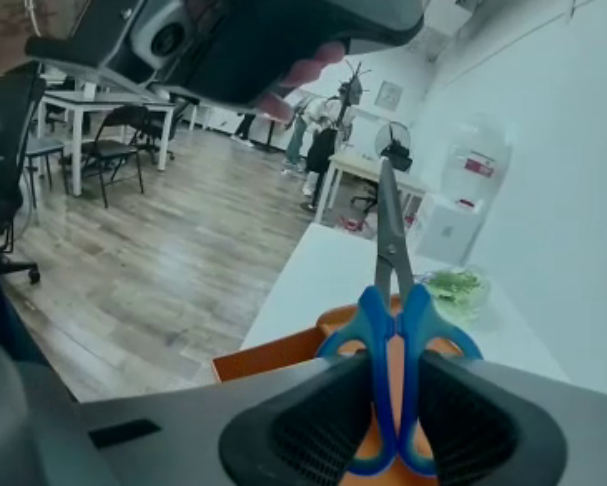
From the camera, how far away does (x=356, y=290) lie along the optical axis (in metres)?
0.479

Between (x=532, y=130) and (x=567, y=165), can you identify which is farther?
(x=532, y=130)

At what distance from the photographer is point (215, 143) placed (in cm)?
447.9

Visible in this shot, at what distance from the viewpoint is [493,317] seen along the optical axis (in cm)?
45.5

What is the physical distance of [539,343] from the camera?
0.380m

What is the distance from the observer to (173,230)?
193.3 centimetres

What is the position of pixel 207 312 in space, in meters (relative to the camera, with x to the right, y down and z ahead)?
(-0.510, 0.352, 1.351)

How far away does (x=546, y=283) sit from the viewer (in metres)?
0.577

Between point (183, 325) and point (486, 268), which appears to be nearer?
point (486, 268)

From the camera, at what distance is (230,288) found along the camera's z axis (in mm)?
1555

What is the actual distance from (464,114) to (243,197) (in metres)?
2.406

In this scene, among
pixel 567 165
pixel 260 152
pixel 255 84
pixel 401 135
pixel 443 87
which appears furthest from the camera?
pixel 260 152

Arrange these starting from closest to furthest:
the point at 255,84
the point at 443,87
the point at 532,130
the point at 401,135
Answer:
the point at 255,84 < the point at 532,130 < the point at 443,87 < the point at 401,135

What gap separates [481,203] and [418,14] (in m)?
1.356

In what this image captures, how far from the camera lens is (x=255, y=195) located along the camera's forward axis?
2941mm

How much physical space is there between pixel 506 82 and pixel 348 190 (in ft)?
10.189

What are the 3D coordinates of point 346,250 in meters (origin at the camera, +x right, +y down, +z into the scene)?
(0.102, 0.019, 0.608)

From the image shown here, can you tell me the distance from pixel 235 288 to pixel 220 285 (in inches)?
3.51

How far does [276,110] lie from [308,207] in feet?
9.625

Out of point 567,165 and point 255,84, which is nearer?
point 255,84

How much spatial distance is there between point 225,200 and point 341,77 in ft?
11.923

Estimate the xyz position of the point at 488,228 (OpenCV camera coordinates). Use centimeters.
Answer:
(92.2, -6.6, 104.1)

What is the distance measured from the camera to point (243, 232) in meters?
2.184
